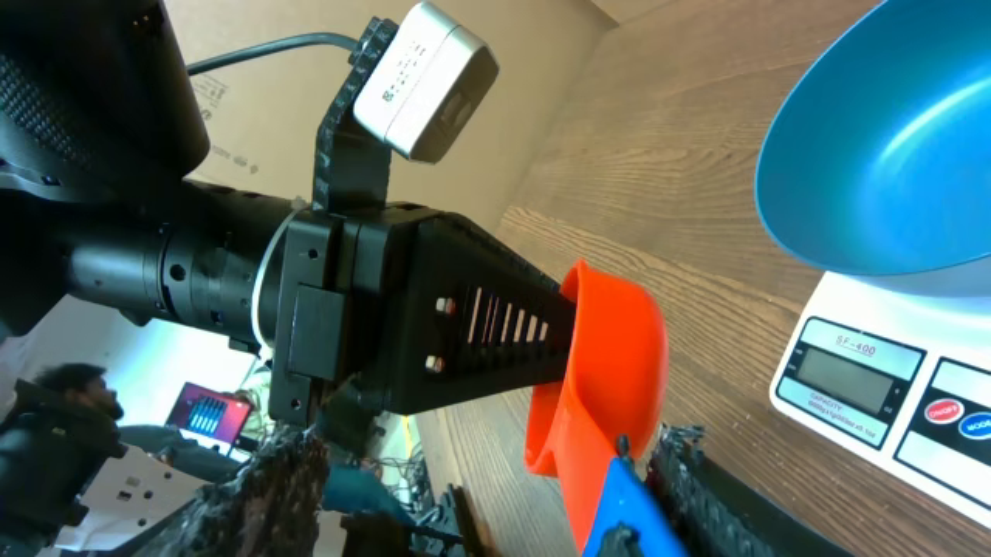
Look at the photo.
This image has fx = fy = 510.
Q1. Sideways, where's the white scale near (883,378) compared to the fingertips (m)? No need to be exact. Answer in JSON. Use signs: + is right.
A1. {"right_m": 0.20}

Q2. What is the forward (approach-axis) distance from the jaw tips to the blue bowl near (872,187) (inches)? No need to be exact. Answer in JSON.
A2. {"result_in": 8}

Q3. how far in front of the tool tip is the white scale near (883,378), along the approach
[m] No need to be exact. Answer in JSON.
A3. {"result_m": 0.14}

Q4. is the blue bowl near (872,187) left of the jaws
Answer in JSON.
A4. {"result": false}

